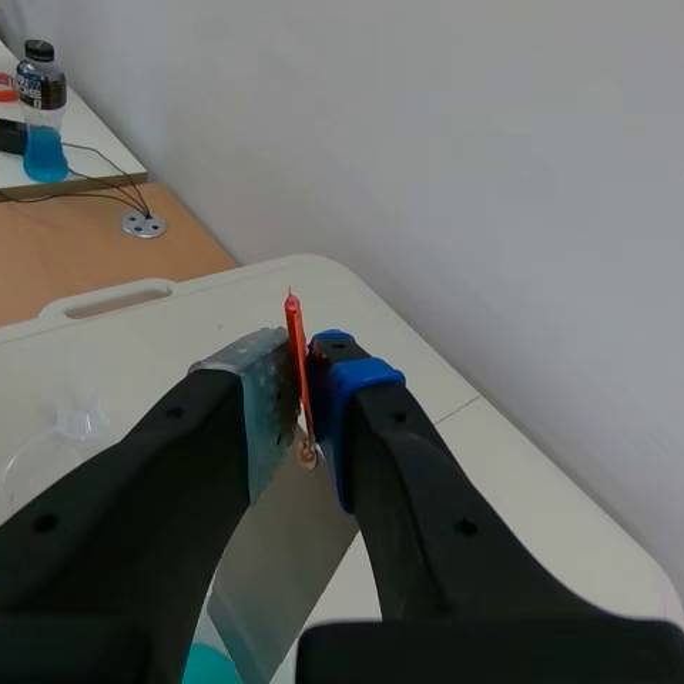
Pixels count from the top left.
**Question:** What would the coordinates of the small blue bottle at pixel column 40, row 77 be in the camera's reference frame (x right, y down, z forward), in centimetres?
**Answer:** (-48.6, -40.2, 84.6)

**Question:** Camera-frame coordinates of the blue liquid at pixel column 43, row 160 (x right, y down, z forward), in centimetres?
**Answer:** (-54.2, -30.9, 95.3)

